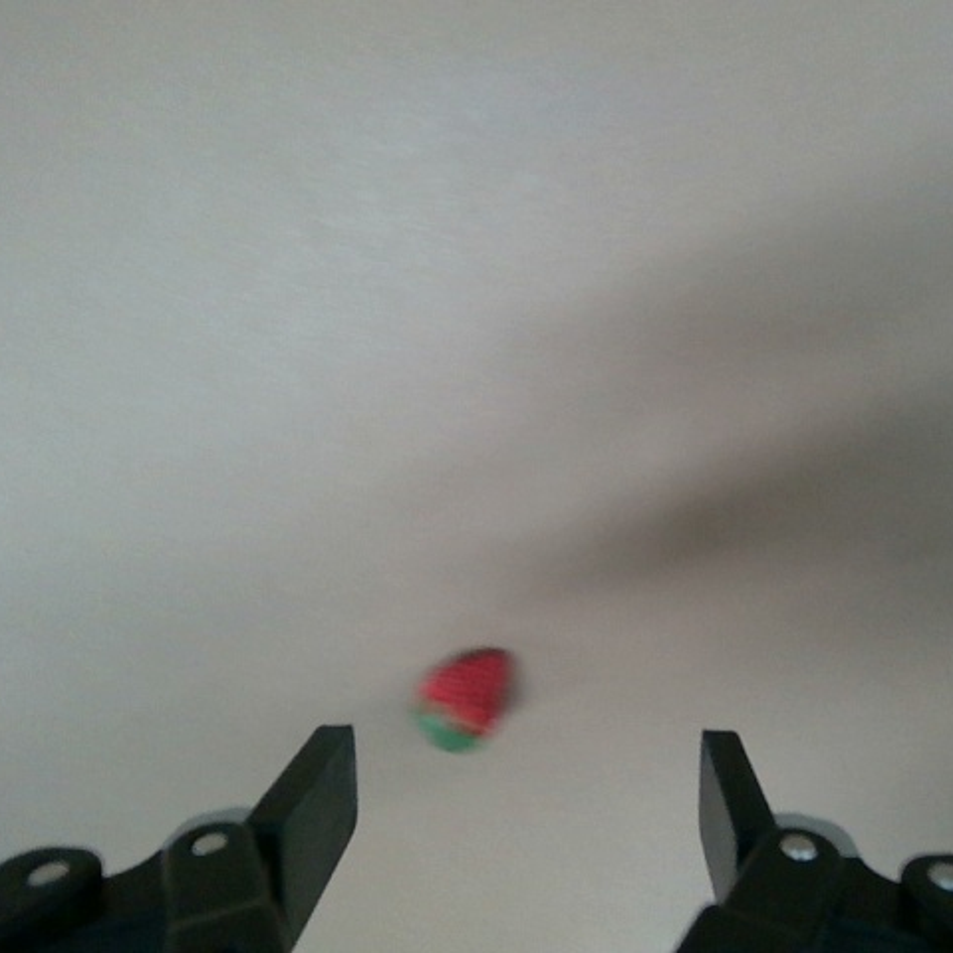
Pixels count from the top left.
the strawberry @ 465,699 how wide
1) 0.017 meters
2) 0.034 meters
2) 0.034 meters
